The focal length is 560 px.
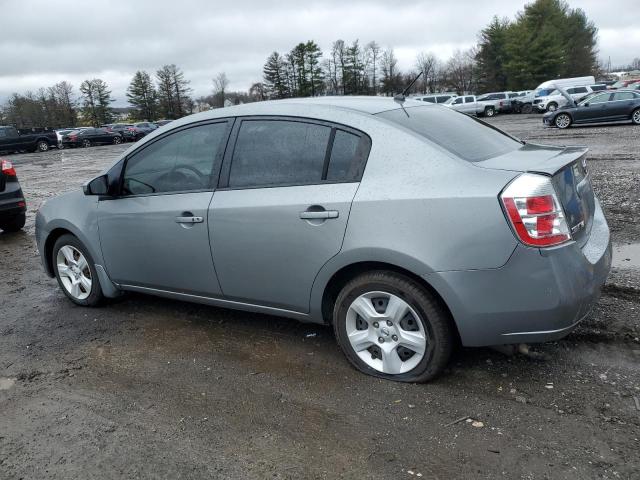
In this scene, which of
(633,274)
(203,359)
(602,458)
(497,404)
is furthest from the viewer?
(633,274)

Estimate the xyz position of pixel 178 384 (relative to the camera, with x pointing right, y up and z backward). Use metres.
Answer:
(-0.89, -0.91, -3.53)

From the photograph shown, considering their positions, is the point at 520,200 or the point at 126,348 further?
the point at 126,348

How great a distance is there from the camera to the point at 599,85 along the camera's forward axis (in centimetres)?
3716

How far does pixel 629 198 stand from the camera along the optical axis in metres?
8.08

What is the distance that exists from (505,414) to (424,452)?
0.55 m

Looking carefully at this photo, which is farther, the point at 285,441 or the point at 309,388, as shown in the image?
the point at 309,388

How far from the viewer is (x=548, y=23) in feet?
216

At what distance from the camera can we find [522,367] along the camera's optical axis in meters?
3.42

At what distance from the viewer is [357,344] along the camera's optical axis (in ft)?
11.2

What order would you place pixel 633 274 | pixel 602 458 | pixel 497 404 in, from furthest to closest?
pixel 633 274, pixel 497 404, pixel 602 458

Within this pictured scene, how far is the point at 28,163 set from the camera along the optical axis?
28109 mm

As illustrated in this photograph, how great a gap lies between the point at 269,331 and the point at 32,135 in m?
40.4

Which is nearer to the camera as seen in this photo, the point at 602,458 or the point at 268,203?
the point at 602,458

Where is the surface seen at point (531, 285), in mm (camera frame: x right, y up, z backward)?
(1070, -230, -2848)

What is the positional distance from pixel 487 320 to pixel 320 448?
3.57 ft

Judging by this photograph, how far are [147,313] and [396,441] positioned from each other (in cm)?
277

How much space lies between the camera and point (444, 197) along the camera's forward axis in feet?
9.77

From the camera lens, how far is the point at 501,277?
9.47 ft

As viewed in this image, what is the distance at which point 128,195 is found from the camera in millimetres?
4391

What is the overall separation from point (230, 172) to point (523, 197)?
75.4 inches

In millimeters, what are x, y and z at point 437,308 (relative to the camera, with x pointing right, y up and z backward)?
(647, -377, -3102)

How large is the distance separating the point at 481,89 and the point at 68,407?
72.5 m
